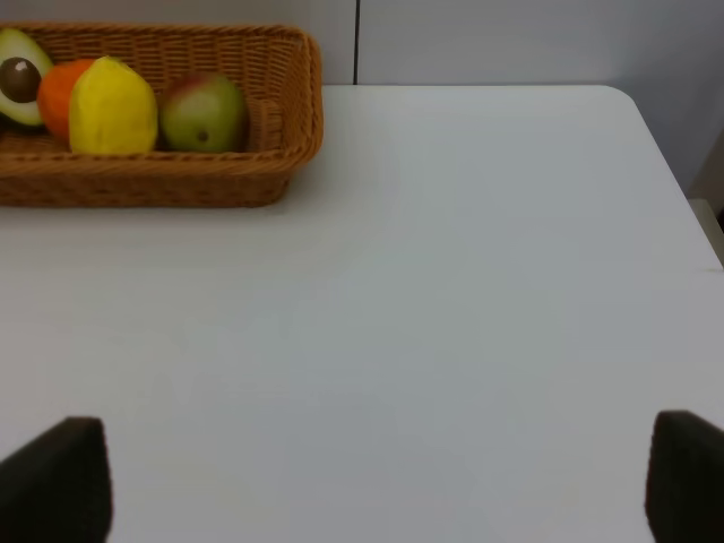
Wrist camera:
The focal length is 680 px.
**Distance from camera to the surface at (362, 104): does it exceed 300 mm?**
Yes

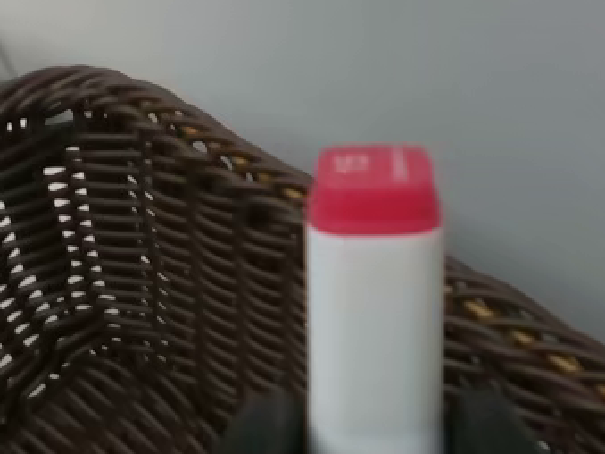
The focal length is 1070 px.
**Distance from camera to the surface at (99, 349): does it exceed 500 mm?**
No

